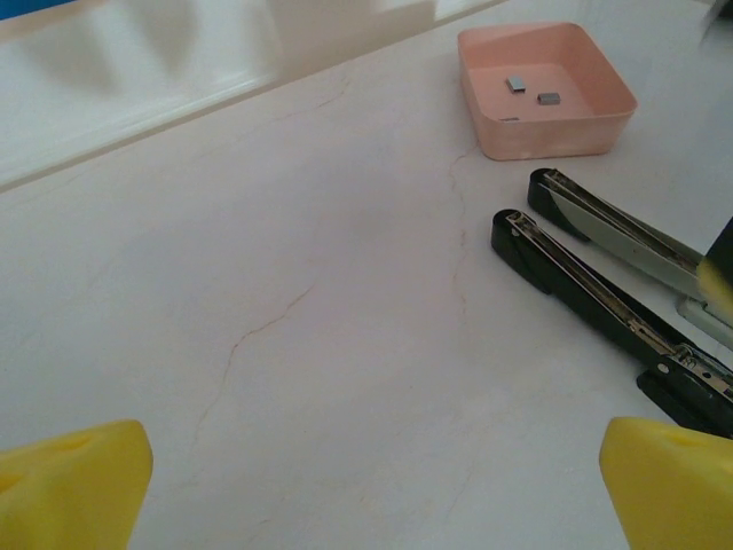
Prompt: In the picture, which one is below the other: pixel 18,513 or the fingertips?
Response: Pixel 18,513

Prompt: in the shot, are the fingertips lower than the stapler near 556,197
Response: Yes

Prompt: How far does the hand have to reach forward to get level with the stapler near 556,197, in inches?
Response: 10.2 in

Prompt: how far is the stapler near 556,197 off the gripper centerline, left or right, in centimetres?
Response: Right 13.7 cm

